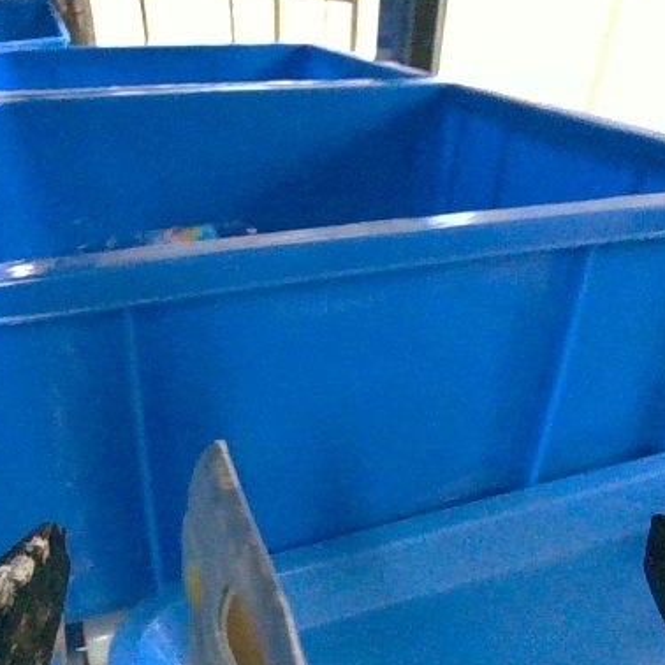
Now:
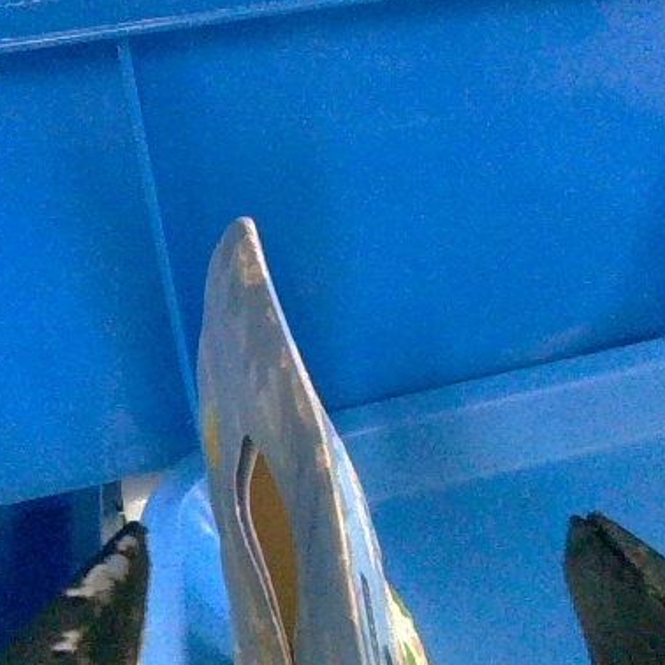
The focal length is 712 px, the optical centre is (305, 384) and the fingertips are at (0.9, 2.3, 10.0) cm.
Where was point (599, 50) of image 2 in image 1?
[449, 304]
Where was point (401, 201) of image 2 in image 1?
[319, 405]
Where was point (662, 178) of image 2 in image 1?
[502, 381]
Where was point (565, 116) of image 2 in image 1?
[431, 346]
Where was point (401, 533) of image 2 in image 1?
[324, 654]
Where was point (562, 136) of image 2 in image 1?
[431, 357]
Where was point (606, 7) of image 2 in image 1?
[450, 280]
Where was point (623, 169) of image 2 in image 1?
[474, 377]
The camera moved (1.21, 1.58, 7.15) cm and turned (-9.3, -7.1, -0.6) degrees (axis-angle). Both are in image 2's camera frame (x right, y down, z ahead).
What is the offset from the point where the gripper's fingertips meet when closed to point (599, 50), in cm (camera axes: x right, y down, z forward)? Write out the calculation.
In image 1: (449, 304)
Lens distortion: small
Corrected for the turn = (449, 304) rotated by (9.3, 7.1, 0.6) degrees = (552, 181)
Parallax in y = 181 - 50 = 131 px
Pixels from centre = 181 - 384 = -203 px
Depth = (focal length · move down - pixels from centre · move ahead) / parallax = (712 · 1.58 - (-203) · 7.15) / 131 = (1124.96 - (-1451.45)) / 131 = 2576.41 / 131 = 19.7 cm
Right of the camera ≈ 8.2 cm
Down from the camera ≈ -9.3 cm
From the fingertips = (right, down, depth) - fingertips = (8.2, -9.3, 19.7) - (0.9, 2.3, 10.0) = (7.3, -11.6, 9.7) cm
Between the fingers? no
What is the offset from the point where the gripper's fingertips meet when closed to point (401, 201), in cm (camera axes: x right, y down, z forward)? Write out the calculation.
In image 1: (319, 405)
Lens distortion: small
Corrected for the turn = (319, 405) rotated by (9.3, 7.1, 0.6) degrees = (409, 289)
Parallax in y = 289 - 201 = 88 px
Pixels from centre = 289 - 384 = -95 px
Depth = (focal length · move down - pixels from centre · move ahead) / parallax = (712 · 1.58 - (-95) · 7.15) / 88 = (1124.96 - (-679.25)) / 88 = 1804.21 / 88 = 20.5 cm
Right of the camera = (x - centre x) · depth / focal length = (401 - 305) · 20.5 / 712 = 2.8 cm
Down from the camera = (y - centre y) · depth / focal length = (201 - 384) · 20.5 / 712 = -5.3 cm
From the fingertips = (right, down, depth) - fingertips = (2.8, -5.3, 20.5) - (0.9, 2.3, 10.0) = (1.9, -7.6, 10.5) cm
Between the fingers? no
